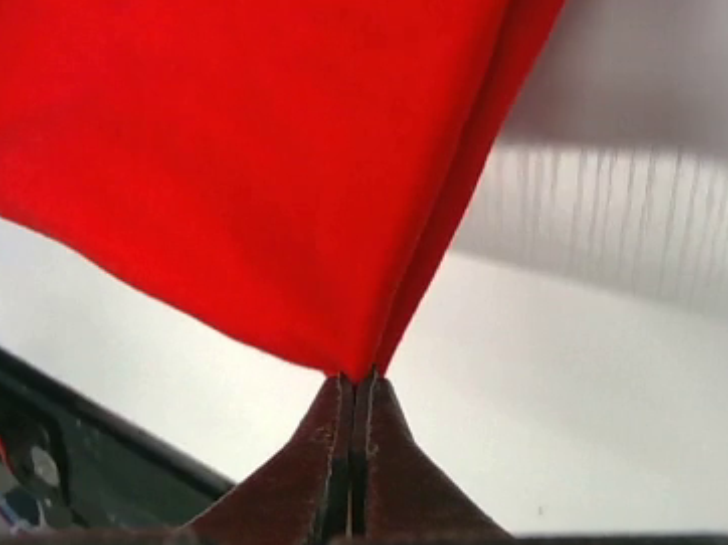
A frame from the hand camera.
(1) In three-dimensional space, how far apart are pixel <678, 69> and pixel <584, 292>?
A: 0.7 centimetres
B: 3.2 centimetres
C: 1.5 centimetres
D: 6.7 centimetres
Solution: D
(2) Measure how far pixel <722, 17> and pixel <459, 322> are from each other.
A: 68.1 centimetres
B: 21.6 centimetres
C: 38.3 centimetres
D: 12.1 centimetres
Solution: D
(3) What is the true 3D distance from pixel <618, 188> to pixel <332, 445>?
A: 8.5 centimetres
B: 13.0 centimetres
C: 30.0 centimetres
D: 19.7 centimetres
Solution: B
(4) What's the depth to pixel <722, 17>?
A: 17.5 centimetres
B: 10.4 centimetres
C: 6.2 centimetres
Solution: A
